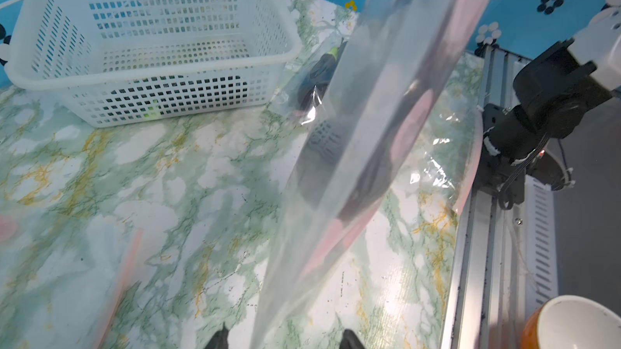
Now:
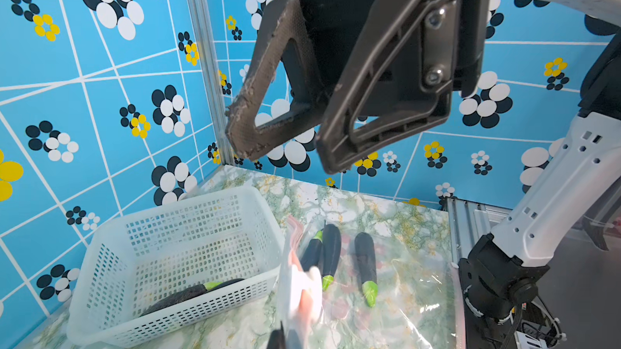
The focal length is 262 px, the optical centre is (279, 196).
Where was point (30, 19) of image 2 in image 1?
out of view
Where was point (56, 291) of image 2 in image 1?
[1, 60]
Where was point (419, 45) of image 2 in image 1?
out of view
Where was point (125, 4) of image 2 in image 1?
out of view
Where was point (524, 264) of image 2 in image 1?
[595, 73]
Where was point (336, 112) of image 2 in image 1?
moved
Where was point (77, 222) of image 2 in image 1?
out of view
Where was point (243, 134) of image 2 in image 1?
moved
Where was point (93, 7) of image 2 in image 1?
out of view
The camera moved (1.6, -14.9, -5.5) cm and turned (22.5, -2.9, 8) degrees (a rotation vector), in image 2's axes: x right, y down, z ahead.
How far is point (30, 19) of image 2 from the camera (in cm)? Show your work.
Same point in image 1: out of view, so can't triangulate
Estimated depth ≈ 43.1 cm
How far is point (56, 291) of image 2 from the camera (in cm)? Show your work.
Same point in image 1: (1, 60)
Lens distortion: small, but non-square pixels can throw off triangulation
Estimated depth ≈ 54.3 cm
